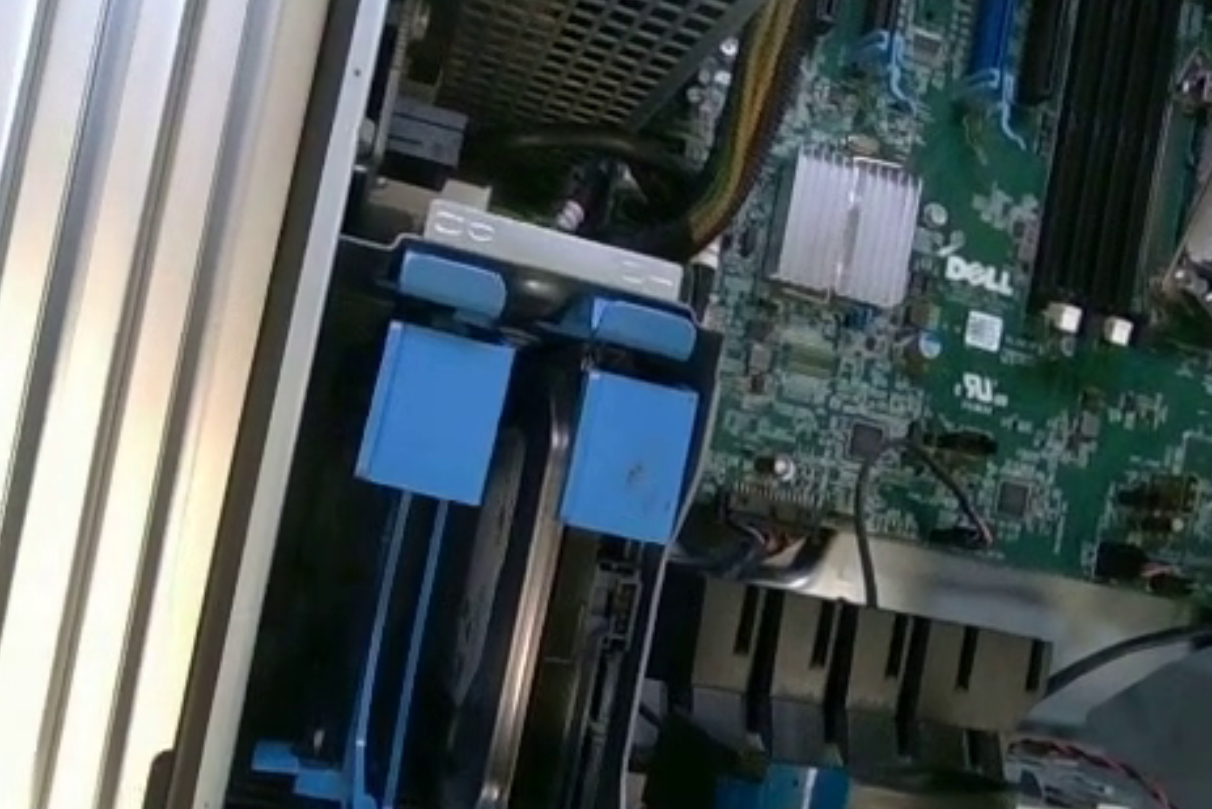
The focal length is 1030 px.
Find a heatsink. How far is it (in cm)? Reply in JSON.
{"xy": [844, 223], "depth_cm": 31.8}
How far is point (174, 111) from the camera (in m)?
0.305
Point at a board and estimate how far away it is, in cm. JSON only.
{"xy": [1009, 357], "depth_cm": 34.1}
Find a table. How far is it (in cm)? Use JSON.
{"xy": [95, 357], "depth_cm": 30.1}
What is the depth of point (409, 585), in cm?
19.8
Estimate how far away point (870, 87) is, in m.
0.329
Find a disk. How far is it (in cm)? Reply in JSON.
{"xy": [587, 666], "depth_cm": 17.4}
